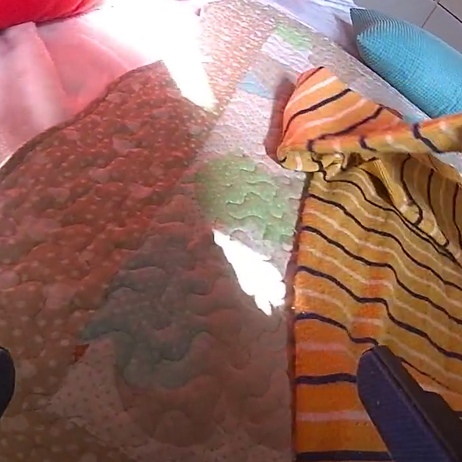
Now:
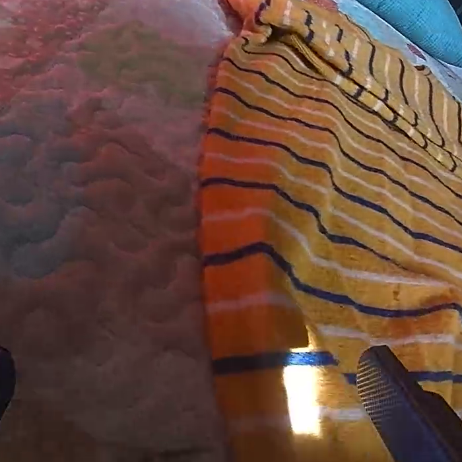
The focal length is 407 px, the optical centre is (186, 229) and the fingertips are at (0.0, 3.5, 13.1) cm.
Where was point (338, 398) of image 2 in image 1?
out of view
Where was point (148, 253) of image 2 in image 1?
[251, 369]
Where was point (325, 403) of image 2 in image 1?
out of view
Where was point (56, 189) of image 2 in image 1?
[186, 317]
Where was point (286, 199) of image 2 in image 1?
[350, 337]
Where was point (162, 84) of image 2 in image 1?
[260, 220]
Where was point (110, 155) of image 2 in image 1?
[223, 288]
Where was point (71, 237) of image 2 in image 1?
[198, 358]
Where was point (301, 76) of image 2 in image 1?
[371, 207]
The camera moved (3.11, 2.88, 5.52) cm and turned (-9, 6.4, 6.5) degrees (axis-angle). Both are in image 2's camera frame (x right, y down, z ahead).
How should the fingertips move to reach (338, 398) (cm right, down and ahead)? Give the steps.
Same point in image 1: out of view, so can't triangulate
Depth by eye ≈ 13.9 cm
Right of the camera ≈ 5.9 cm
Down from the camera ≈ 6.5 cm
Offset = (right, down, depth) - fingertips = (5.9, 6.5, 13.9) - (0.0, 3.5, 13.1) = (5.9, 3.0, 0.8) cm
Is that point where the fingertips would close? no
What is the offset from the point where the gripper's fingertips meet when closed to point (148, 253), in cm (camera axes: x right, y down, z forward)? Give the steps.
Same point in image 1: (251, 369)
Lens distortion: too large to triangulate
Depth by eye ≈ 15.3 cm
Right of the camera = (x - centre x) · depth / focal length = (148 - 186) · 15.3 / 407 = -1.4 cm
Down from the camera = (y - centre y) · depth / focal length = (253 - 229) · 15.3 / 407 = 0.9 cm
Offset = (right, down, depth) - fingertips = (-1.4, 0.9, 15.3) - (0.0, 3.5, 13.1) = (-1.4, -2.6, 2.2) cm
Is that point where the fingertips would close? no
